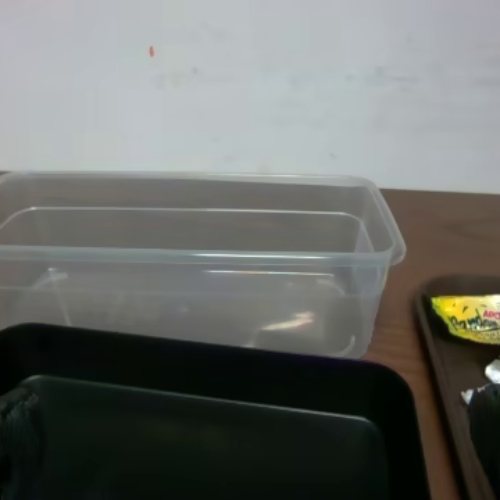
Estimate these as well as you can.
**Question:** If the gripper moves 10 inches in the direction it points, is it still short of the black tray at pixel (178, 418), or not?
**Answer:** No.

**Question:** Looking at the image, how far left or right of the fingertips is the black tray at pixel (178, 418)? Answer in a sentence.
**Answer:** The lateral shift required before the jaws line up with the black tray at pixel (178, 418) is 1.9 inches left.

